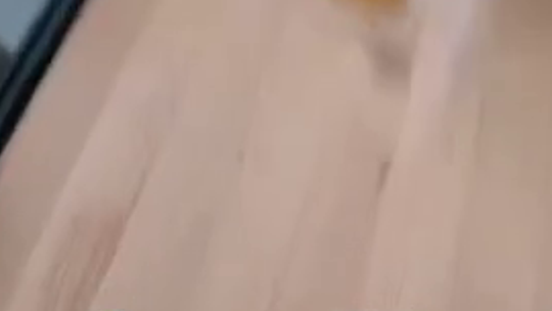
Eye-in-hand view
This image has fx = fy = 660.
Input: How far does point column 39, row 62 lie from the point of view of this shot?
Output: 44.3 cm.
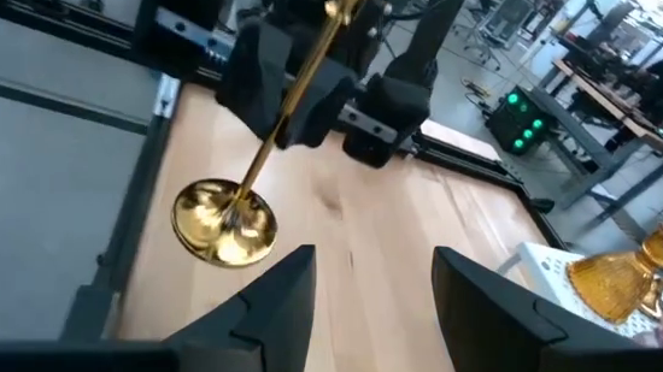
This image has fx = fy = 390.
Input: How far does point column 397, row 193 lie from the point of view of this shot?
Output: 64.5 cm.
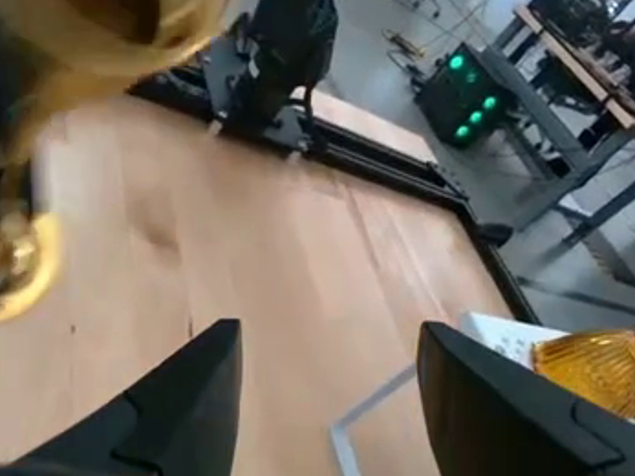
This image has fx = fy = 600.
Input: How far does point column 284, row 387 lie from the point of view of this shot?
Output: 45.4 cm.
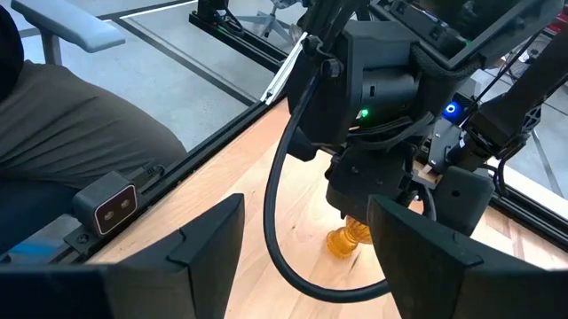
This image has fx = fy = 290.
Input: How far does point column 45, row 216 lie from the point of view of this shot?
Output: 59.3 cm.
